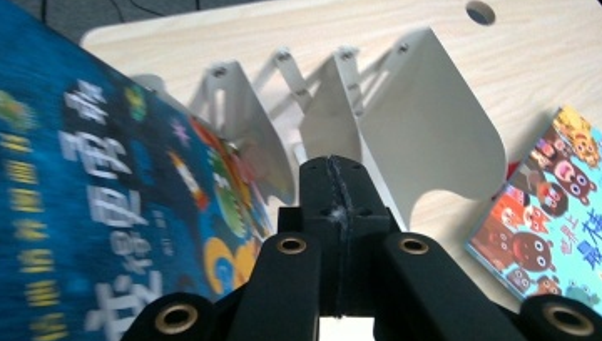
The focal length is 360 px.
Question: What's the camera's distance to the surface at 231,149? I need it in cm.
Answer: 33.6 centimetres

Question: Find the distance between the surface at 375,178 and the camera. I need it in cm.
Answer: 41.5 centimetres

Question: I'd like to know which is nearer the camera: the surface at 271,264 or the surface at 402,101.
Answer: The surface at 271,264

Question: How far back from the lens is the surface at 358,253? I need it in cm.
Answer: 8.3 centimetres

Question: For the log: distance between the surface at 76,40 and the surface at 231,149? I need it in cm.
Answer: 105.8 centimetres

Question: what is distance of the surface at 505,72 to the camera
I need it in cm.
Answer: 51.6 centimetres

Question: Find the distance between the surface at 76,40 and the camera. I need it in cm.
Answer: 109.3 centimetres

